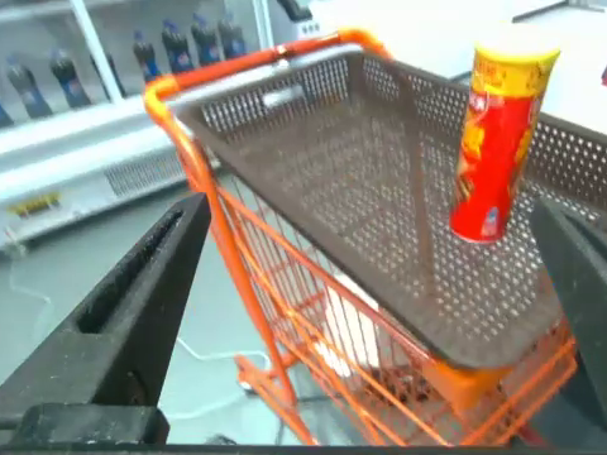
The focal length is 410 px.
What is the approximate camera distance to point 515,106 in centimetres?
33.2

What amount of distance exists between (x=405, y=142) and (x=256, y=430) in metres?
0.809

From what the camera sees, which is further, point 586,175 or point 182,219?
point 586,175

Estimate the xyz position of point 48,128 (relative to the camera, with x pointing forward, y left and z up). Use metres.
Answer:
(1.470, 0.856, 0.335)

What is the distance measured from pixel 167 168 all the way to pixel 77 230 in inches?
16.31

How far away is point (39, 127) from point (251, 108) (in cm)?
118.5

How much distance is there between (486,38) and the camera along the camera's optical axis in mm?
323

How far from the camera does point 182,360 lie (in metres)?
1.214

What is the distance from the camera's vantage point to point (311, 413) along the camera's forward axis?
1.068 meters

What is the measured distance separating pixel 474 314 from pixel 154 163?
4.889 ft

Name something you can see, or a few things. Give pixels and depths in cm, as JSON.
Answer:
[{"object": "cart basket", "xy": [311, 190], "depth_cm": 54.3}]

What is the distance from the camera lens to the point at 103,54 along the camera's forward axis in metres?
1.428

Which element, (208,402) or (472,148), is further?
(208,402)

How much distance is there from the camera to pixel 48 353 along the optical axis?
75mm

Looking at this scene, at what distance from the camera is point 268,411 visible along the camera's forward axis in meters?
1.066

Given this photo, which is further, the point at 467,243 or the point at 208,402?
the point at 208,402

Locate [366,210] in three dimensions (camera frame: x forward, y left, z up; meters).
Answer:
(0.500, -0.077, 0.021)

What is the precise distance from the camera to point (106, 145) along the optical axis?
150.8 centimetres
